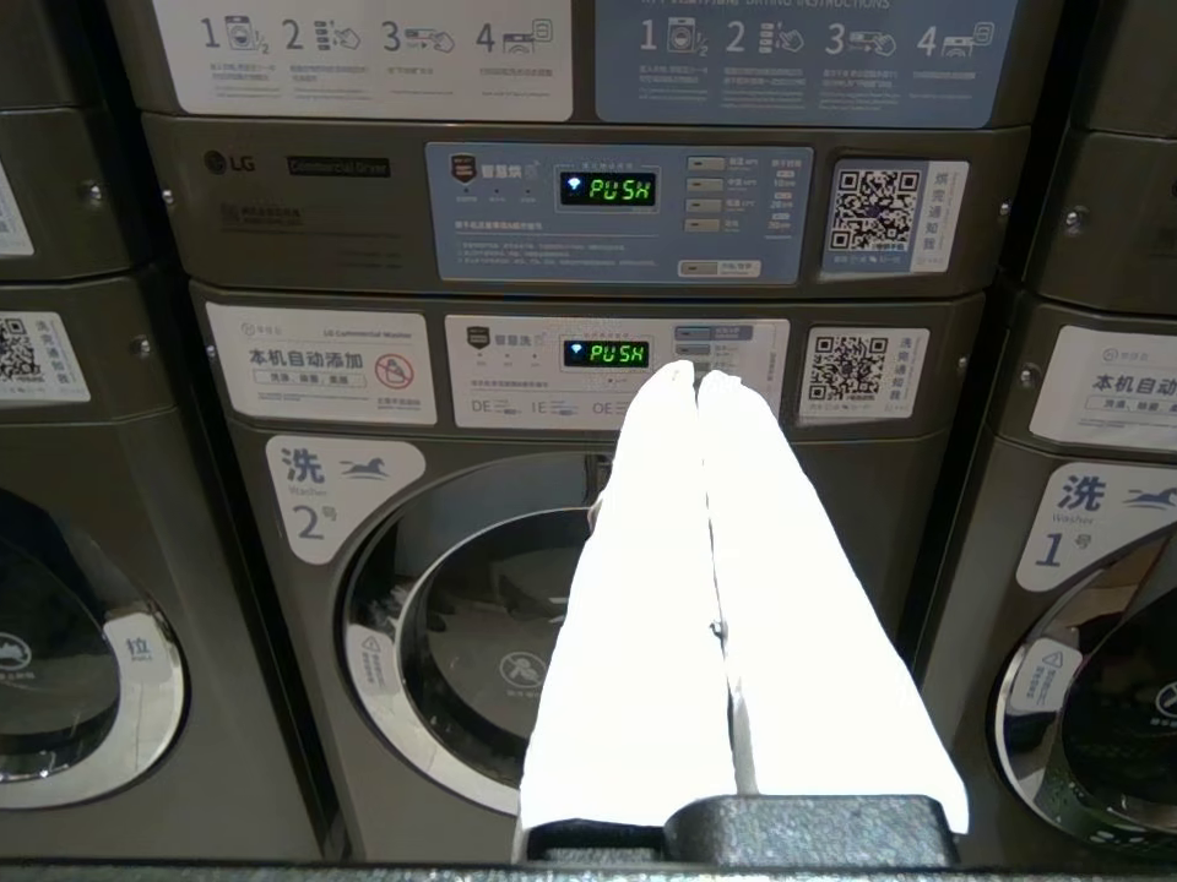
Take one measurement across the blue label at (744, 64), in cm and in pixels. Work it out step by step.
Physical size ~ 28.2 cm
Opposite edges: (596, 64), (1003, 64)
Size in pixels = 1003 - 596 = 407 px
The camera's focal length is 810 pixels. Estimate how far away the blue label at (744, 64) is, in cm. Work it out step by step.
Distance from the camera = focal length * physical size / size in pixels = 810 * 28.2 / 407 = 56.1 cm
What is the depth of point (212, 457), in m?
0.793
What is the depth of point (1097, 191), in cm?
60.1
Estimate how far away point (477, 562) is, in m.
0.807
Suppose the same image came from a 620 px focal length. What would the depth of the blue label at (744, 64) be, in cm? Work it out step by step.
Distance from the camera = focal length * physical size / size in pixels = 620 * 28.2 / 407 = 43.0 cm
